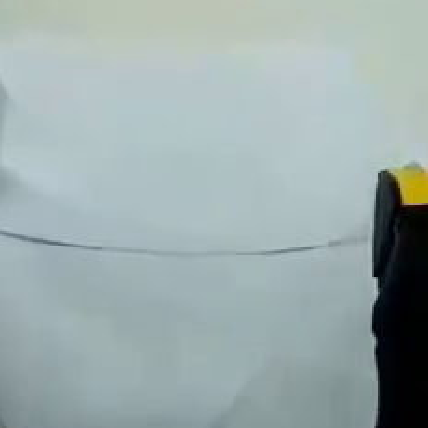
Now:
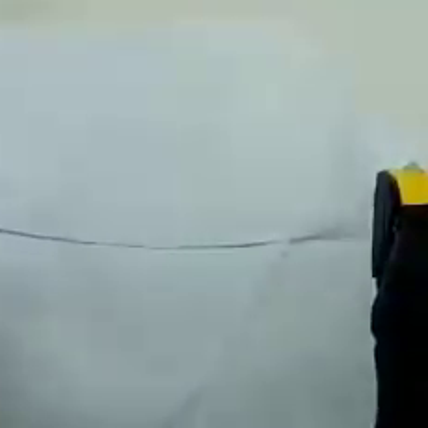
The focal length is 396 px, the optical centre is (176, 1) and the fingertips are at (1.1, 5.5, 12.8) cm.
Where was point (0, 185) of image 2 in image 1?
[28, 192]
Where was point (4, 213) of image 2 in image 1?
[24, 219]
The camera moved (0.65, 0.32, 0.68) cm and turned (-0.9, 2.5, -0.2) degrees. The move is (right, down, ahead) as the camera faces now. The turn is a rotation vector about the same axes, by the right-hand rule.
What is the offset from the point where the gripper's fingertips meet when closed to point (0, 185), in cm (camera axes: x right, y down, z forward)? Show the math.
Match in image 1: (28, 192)
Lens distortion: too large to triangulate
Estimated depth ≈ 15.5 cm
Right of the camera ≈ -8.1 cm
Down from the camera ≈ 8.5 cm
Offset = (right, down, depth) - fingertips = (-8.1, 8.5, 15.5) - (1.1, 5.5, 12.8) = (-9.2, 3.0, 2.7) cm
Is that point where the fingertips would close? no
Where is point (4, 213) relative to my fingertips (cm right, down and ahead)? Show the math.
Match in image 1: (24, 219)
Lens distortion: too large to triangulate
Estimated depth ≈ 13.8 cm
Right of the camera ≈ -7.3 cm
Down from the camera ≈ 8.9 cm
Offset = (right, down, depth) - fingertips = (-7.3, 8.9, 13.8) - (1.1, 5.5, 12.8) = (-8.4, 3.4, 1.0) cm
Is that point where the fingertips would close? no
